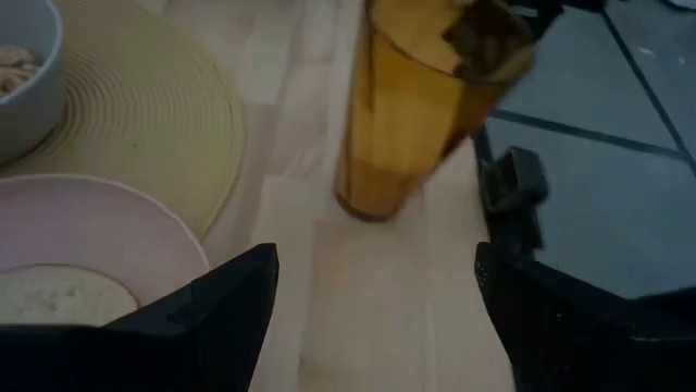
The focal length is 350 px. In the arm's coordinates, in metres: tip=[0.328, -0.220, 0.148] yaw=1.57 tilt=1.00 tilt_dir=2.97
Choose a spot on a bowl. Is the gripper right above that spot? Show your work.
Bowl: pixel (33, 105)
Where the gripper would land: (305, 361)
Gap right in the picture ≈ -0.190 m
Gap up in the picture ≈ 0.125 m
Picture right, in the arm's axes = (cos(yaw), sin(yaw)) = (cos(1.57), sin(1.57)) = (0.001, 1.000)
Picture up, in the arm's axes = (-sin(yaw), cos(yaw)) = (-1.000, 0.001)
Move = gap right * picture right + gap up * picture up = -0.190 * (0.001, 1.000) + 0.125 * (-1.000, 0.001) = (-0.125, -0.190) m
Target = tip + move = (0.328, -0.220) + (-0.125, -0.190) = (0.203, -0.410) m
Distance to move = sqrt((-0.125)^2 + (-0.190)^2) = 0.227 m
Lined up (within 0.02 m)? 0.227 >= 0.02, so no
